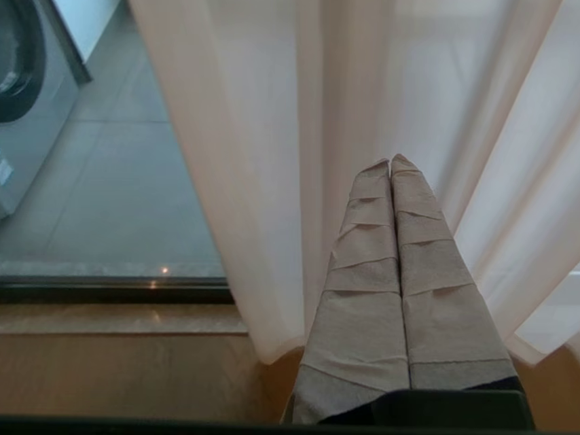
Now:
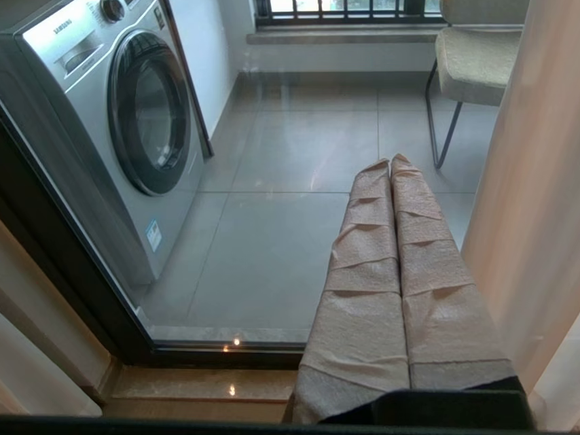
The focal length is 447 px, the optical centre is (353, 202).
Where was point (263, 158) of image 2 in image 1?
[147, 85]
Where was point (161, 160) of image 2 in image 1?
[3, 86]
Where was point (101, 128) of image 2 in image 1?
out of view
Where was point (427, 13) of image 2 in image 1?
out of view
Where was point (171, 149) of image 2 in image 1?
[18, 73]
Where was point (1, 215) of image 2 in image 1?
out of view
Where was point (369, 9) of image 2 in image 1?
out of view
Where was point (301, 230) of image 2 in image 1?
[177, 164]
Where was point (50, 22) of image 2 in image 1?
out of view
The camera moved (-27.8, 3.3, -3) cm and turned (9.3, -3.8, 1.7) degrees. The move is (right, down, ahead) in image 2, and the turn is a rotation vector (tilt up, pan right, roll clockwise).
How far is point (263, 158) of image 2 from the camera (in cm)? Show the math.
Match in image 1: (147, 85)
Lens distortion: small
Without the rotation = (147, 85) rotated by (-9.3, 3.8, -1.7) degrees = (185, 167)
Disparity in x = 185 - 263 = -78 px
Pixels from centre = 185 - 353 = -168 px
Depth = (focal length · move right - pixels from centre · move ahead) / disparity = (447 · (-27.8) - (-168) · (-3)) / (-78) = (-12426.6 - 504) / (-78) = -12930.6 / (-78) = 165.8 cm
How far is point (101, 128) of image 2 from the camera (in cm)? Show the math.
Match in image 1: out of view, so can't triangulate
Depth ≈ 96.7 cm
